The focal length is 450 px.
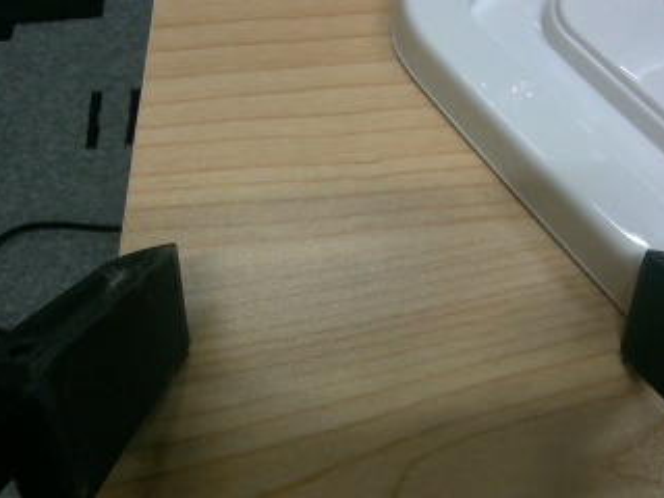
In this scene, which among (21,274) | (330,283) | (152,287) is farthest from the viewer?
(21,274)

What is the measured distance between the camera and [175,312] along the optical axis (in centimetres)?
8.3

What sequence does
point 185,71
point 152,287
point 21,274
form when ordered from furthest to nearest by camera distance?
point 21,274 > point 185,71 > point 152,287

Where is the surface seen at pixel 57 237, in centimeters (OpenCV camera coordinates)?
(-45.2, -1.9, 77.1)

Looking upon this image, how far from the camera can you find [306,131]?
124 millimetres

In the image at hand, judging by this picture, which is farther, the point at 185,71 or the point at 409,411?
the point at 185,71

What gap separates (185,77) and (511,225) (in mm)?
101

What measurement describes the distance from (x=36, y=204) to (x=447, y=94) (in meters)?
0.868

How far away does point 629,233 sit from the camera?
0.092 metres

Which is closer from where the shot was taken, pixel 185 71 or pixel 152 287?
pixel 152 287

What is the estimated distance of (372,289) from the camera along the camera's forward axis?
10.4cm

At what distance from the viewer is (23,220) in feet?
2.589

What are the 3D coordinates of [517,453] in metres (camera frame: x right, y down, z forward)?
(0.037, 0.041, 0.087)

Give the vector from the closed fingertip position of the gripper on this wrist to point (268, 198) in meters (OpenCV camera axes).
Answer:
(-0.033, -0.020, 0.003)

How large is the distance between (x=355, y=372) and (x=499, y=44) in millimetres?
92

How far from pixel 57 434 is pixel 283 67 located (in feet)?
0.361

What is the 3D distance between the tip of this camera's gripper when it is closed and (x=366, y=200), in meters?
0.022

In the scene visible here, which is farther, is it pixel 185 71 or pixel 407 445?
pixel 185 71

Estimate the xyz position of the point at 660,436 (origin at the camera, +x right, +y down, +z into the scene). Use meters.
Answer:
(0.067, 0.038, 0.087)

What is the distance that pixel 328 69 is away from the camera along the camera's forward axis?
133mm

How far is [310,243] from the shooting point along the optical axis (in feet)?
0.360

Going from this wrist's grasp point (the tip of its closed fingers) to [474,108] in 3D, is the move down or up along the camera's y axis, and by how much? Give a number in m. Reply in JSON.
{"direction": "up", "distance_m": 0.043}

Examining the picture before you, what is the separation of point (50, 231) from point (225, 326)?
80.7 cm

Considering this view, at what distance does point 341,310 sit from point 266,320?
0.017 metres

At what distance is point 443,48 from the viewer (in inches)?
4.57

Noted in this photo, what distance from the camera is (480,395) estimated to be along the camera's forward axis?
0.093 metres

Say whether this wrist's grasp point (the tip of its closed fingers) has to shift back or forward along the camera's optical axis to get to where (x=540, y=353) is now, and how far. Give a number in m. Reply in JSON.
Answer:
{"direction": "back", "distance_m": 0.017}
